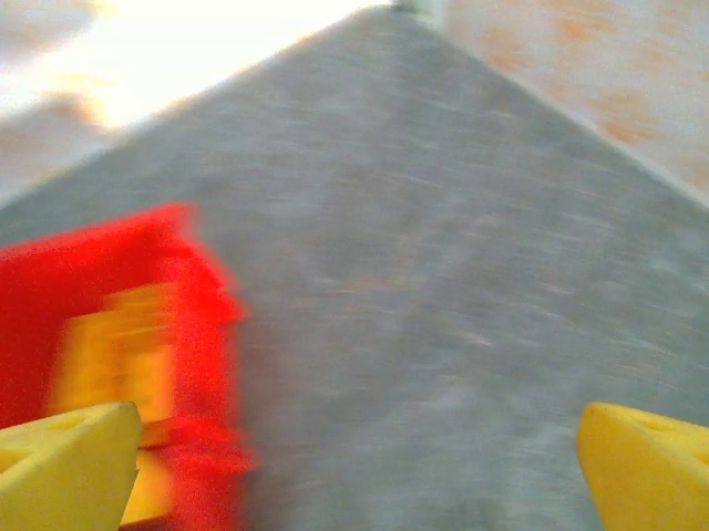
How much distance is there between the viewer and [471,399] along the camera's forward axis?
230 millimetres

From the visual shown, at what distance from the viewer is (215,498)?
0.187 m

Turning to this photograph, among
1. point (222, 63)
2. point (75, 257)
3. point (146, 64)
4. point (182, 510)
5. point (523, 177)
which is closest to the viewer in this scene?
point (182, 510)

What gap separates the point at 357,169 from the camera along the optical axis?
332 millimetres

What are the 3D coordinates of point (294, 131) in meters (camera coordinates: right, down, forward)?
(-0.055, -0.111, 0.368)

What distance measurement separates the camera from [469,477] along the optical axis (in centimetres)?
21.2

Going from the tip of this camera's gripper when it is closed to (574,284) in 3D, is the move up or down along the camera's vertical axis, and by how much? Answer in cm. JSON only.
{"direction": "up", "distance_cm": 2.2}

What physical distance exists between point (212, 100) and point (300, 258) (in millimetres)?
215

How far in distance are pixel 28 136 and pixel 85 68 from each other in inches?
3.22

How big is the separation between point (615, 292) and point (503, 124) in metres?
0.155

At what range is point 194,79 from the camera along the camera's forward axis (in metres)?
0.426

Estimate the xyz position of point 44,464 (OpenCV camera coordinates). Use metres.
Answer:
(-0.049, 0.031, 0.066)

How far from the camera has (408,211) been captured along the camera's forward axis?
0.303m

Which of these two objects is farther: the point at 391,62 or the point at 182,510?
the point at 391,62

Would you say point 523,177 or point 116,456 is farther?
point 523,177

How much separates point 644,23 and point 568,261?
0.166m

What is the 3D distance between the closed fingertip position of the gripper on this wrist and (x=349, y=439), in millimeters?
149

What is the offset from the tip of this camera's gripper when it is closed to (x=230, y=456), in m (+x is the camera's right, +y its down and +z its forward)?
(-0.062, 0.058, 0.113)

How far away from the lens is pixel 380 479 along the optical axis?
21.7 centimetres

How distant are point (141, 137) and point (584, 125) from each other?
0.378 m

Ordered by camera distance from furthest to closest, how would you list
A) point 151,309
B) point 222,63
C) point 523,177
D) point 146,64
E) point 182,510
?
point 222,63 > point 146,64 > point 523,177 > point 151,309 > point 182,510

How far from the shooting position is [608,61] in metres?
0.316

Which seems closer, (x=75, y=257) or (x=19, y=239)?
(x=75, y=257)

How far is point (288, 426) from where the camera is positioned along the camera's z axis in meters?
0.239

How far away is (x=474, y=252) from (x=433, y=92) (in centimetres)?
16.4

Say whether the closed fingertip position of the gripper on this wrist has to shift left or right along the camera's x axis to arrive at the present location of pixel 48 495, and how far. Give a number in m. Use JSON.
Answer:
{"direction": "left", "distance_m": 0.049}

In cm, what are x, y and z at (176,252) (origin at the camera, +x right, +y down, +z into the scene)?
(-9.0, -0.5, 21.4)
